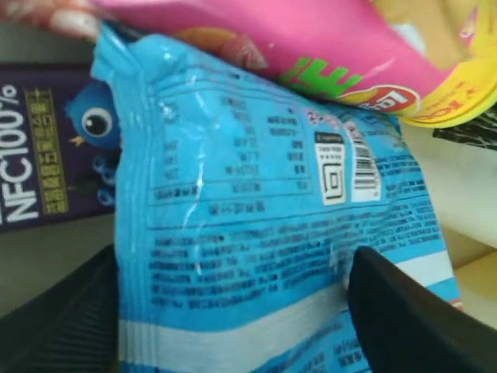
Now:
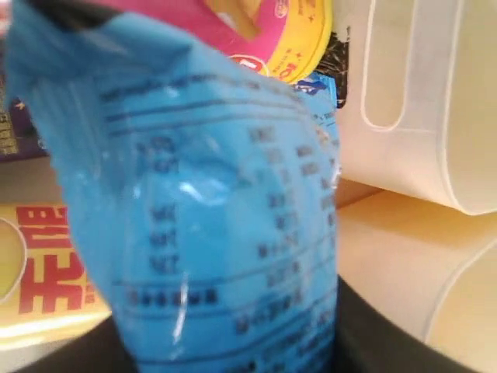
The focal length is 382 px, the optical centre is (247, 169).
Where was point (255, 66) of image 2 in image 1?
[405, 100]
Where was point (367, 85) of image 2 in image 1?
out of view
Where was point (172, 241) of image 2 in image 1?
moved
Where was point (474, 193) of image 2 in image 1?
out of view
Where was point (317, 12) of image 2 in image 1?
out of view
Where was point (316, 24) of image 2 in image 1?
out of view
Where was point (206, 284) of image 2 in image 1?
moved
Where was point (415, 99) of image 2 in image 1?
out of view
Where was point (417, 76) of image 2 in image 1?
out of view
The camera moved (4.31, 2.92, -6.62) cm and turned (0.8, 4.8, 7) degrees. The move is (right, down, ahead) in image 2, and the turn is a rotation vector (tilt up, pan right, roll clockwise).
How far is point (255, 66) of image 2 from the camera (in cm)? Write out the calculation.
Same point in image 1: (405, 100)
Lens distortion: small
With the camera's turn undone = (405, 100) rotated by (-0.8, -4.8, -7) degrees = (360, 91)
Disparity in x = 360 − 255 = 105 px
Pixels from centre = 360 − 247 = 113 px
Depth = (focal length × move right − pixels from centre × move ahead) ÷ disparity = (382 × 4.31 − 113 × (-6.62)) ÷ 105 = (1646.42 − (-748.06)) ÷ 105 = 2394.48 ÷ 105 = 22.8 cm
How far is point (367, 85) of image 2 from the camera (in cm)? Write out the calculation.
Same point in image 1: out of view, so can't triangulate
Estimated depth ≈ 22.4 cm
